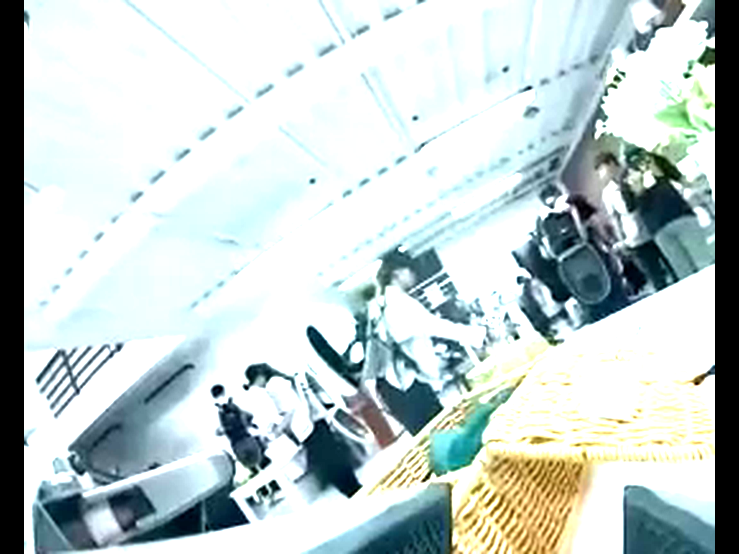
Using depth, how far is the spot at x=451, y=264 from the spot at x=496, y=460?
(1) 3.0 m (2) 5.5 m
(2) 5.5 m
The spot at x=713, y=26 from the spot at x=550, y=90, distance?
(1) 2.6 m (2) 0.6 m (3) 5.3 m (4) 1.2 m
(1) 2.6 m
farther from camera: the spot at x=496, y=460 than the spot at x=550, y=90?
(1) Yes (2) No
(2) No
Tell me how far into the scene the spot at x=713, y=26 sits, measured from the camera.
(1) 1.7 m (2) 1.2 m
(1) 1.7 m
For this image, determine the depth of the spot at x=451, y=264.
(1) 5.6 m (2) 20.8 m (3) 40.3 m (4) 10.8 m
(1) 5.6 m
